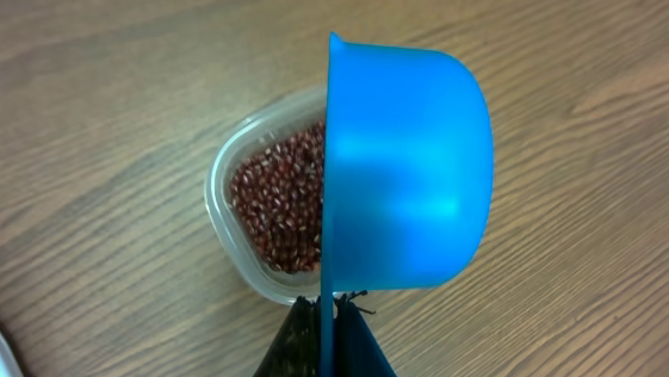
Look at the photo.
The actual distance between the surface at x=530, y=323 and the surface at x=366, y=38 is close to 0.282 m.
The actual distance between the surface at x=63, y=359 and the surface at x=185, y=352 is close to 0.076 m.
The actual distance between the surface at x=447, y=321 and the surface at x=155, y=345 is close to 0.222 m.
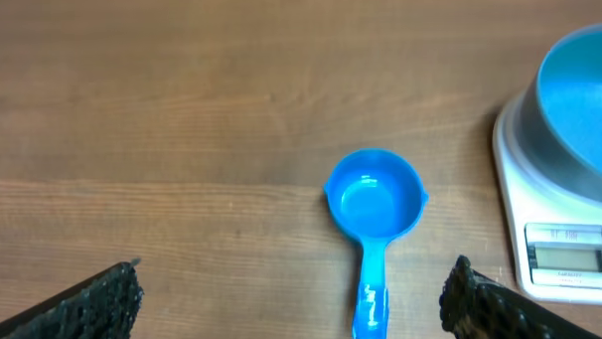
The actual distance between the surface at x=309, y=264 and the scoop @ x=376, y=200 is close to 0.095 m.
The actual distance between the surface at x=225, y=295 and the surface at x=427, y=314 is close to 0.188 m.
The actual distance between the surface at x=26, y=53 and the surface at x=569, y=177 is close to 0.679 m.
